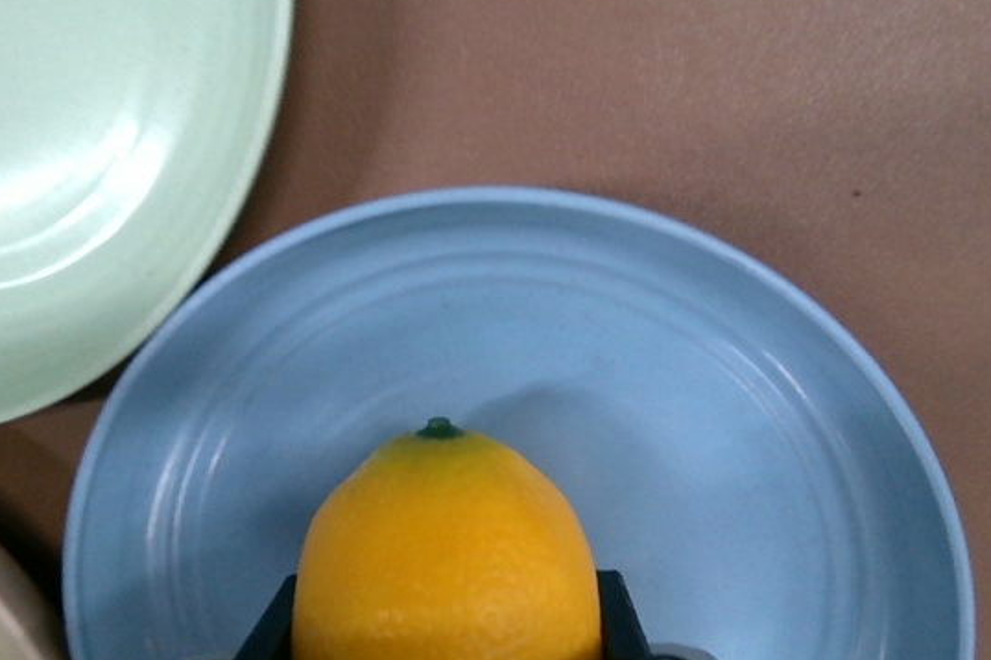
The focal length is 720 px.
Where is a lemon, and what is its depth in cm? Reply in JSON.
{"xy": [445, 635], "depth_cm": 11.2}
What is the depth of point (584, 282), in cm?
14.7
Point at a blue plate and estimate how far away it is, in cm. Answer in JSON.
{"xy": [744, 465], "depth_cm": 15.4}
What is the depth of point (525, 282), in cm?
15.0
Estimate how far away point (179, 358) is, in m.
0.144
